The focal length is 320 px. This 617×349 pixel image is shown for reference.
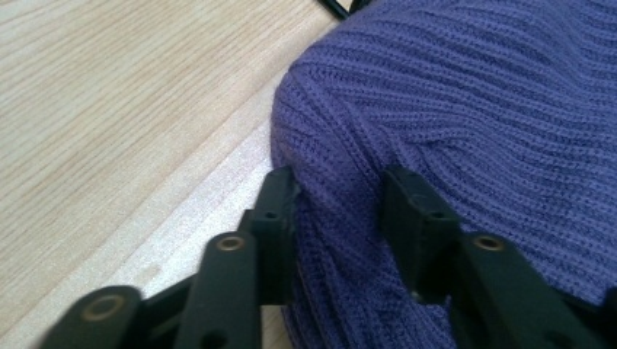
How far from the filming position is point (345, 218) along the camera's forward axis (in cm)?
9.5

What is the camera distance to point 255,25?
0.127m

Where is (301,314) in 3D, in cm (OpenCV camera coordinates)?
(-0.2, 4.2, 9.3)

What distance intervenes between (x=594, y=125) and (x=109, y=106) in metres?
0.180

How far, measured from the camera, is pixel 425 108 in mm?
108

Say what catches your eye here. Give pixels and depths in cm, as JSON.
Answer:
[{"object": "beanie", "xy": [473, 93], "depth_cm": 11.4}]

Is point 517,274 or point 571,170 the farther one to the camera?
point 571,170

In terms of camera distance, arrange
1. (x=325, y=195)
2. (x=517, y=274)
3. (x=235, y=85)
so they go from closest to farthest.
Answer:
1. (x=517, y=274)
2. (x=325, y=195)
3. (x=235, y=85)

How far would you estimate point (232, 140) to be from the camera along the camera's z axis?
0.392ft

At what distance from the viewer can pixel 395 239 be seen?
8.7cm

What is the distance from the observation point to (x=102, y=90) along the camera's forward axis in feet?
0.387

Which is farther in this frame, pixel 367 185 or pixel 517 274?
pixel 367 185

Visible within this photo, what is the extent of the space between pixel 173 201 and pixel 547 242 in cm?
12.8

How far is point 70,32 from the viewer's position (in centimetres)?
12.0

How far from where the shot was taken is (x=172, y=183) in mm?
115

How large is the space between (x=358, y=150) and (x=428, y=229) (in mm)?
34

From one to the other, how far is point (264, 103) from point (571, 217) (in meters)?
0.114

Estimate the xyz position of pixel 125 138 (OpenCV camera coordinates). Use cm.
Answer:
(-6.7, -1.3, 11.6)
